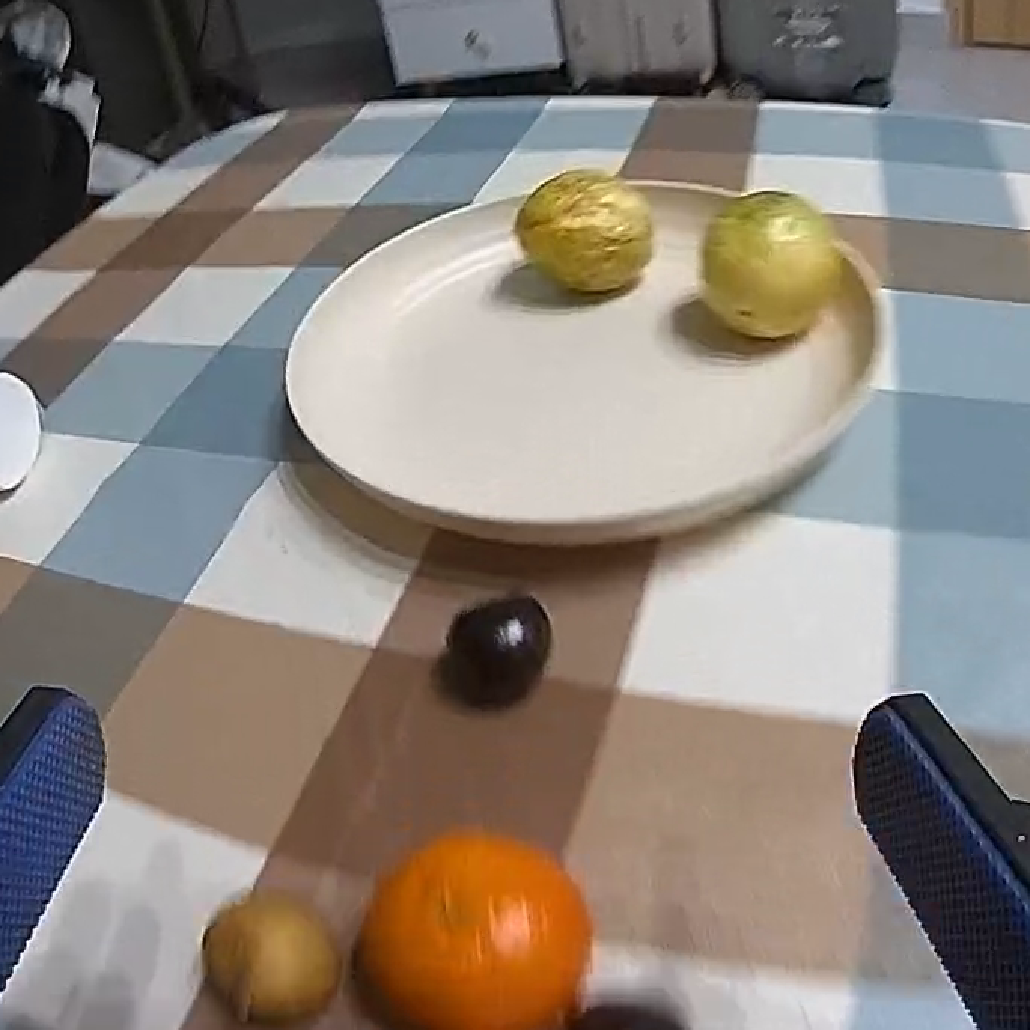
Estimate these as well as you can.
> Distance between the lone dark plum at (497, 648) and the brown fruit at (271, 956) please
In m, please.
0.093 meters
> Would a ruler show the lone dark plum as wider than 0.06 meters? Write 1 for yes and 0 for no.
0
> For the lone dark plum and the brown fruit, whose distance to the camera is larger?
The lone dark plum
